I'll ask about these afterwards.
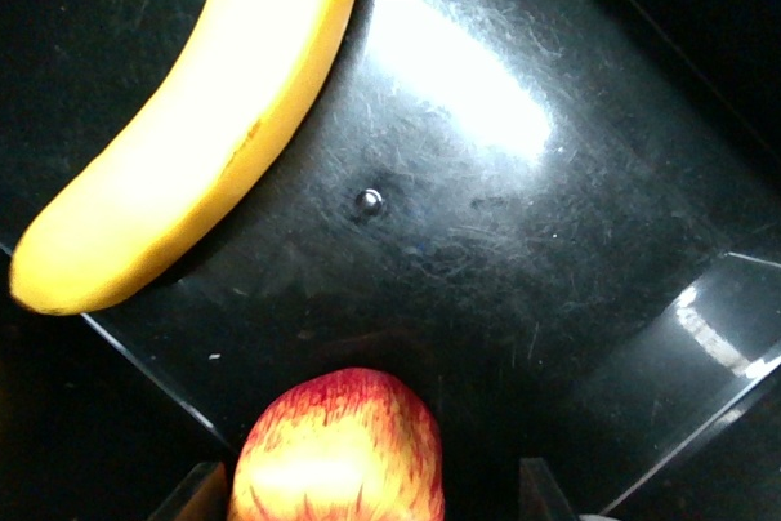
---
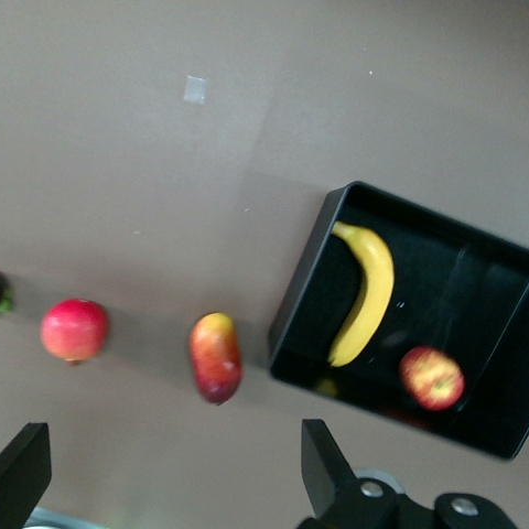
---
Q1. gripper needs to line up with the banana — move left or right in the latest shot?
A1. right

